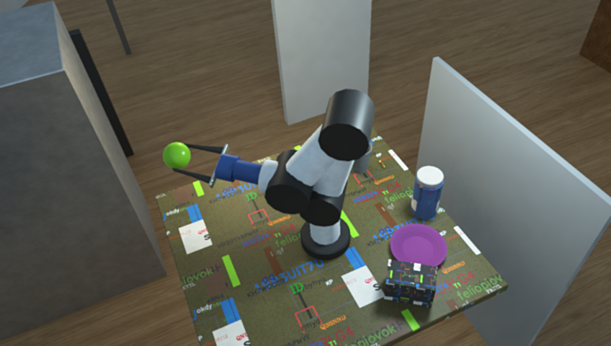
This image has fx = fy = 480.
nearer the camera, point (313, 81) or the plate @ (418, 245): The plate @ (418, 245)
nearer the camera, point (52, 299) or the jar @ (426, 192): The jar @ (426, 192)
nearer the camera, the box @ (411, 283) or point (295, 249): The box @ (411, 283)
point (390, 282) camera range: 1.13 m
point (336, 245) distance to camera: 1.27 m
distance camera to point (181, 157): 1.17 m
